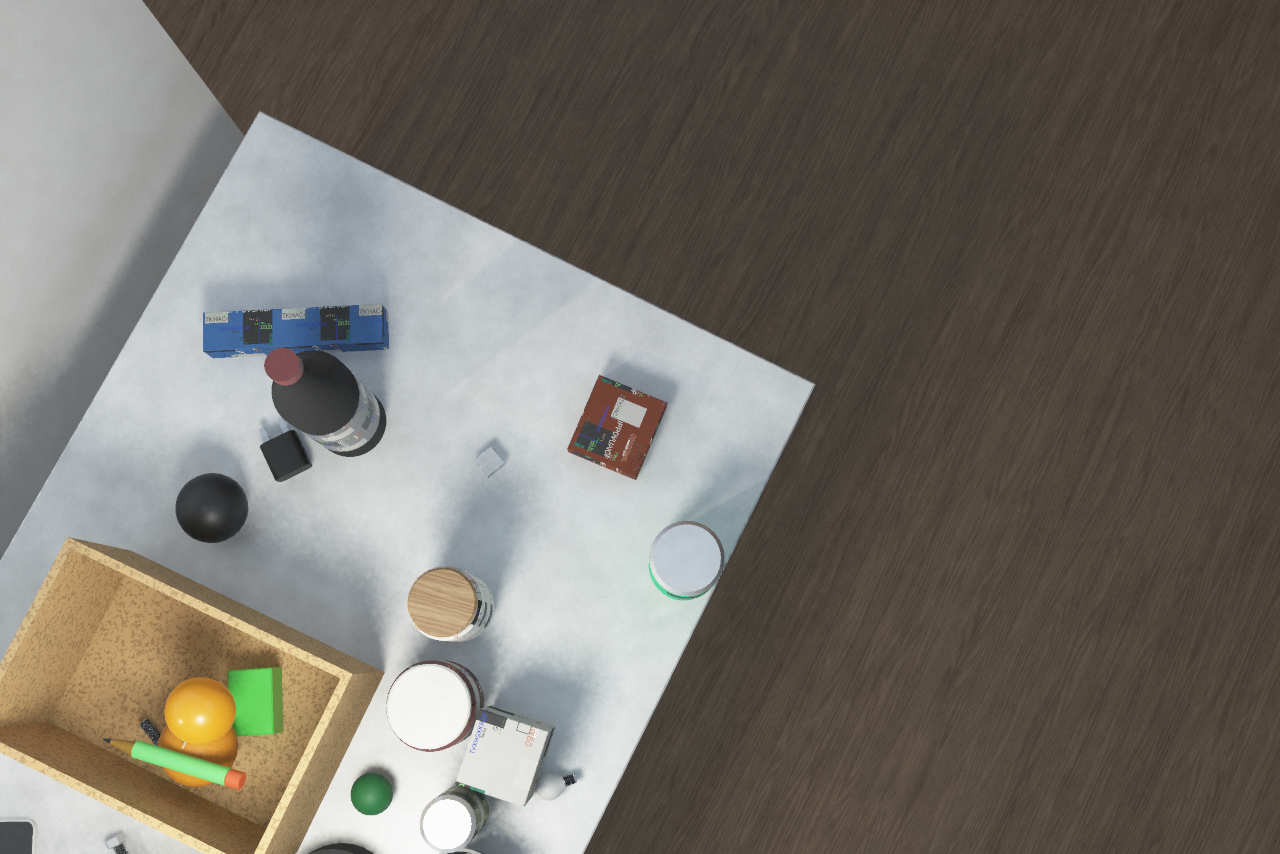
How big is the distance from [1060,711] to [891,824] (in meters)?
0.296

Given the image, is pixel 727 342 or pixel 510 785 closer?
pixel 510 785

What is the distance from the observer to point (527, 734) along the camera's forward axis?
4.465 ft

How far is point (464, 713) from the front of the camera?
4.535 feet

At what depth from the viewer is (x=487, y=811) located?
1.437 metres

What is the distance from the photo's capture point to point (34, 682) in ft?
4.579

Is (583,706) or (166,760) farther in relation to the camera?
(583,706)

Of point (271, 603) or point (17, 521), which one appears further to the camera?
point (17, 521)

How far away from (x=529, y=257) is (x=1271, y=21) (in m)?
1.383

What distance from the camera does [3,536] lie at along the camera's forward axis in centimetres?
169.6

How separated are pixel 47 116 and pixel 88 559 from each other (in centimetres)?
42.8

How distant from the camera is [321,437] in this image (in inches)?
54.74

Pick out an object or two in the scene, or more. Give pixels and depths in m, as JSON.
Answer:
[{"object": "jar", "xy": [450, 604], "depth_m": 1.358}, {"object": "ball", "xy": [211, 508], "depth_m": 1.444}]

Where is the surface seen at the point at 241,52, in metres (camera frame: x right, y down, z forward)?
(-0.624, -0.586, 2.236)

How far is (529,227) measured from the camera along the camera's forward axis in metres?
2.191

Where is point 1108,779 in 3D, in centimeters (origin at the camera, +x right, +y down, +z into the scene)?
(67.5, 50.8, 205.8)

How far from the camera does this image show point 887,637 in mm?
2091

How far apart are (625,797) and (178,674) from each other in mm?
781
